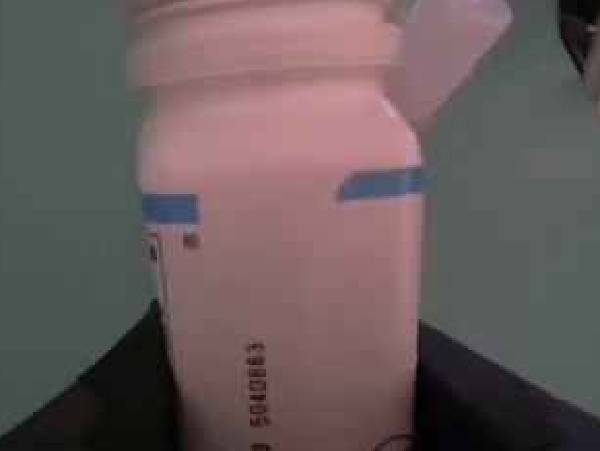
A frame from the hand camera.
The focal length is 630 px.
How do the spot at (466, 234) and the spot at (476, 444) compare, which is closer to the camera?
A. the spot at (466, 234)
B. the spot at (476, 444)

B. the spot at (476, 444)

Say how far the spot at (344, 403) is from the blue-labelled white bottle seen at (266, 257). A rough figure will do.

2 cm.

What's the distance between the spot at (476, 444) and the spot at (441, 203)?
A. 18 cm
B. 32 cm

A. 18 cm

how far past the spot at (41, 59) is the spot at (441, 203), depth-wise
A. 14 cm
B. 5 cm
C. 9 cm
D. 22 cm

B. 5 cm

How far from the camera would you say the spot at (187, 230) is?
A. 5 cm
B. 3 cm
C. 11 cm
D. 7 cm

D. 7 cm

Not the pixel distance, the real one: how far is the spot at (466, 234) from the spot at (226, 434)?
A. 27 cm
B. 18 cm
C. 12 cm

B. 18 cm

Tell me if the blue-labelled white bottle seen at (266, 257) is beyond 20 cm from the camera.
A. No
B. Yes

A. No

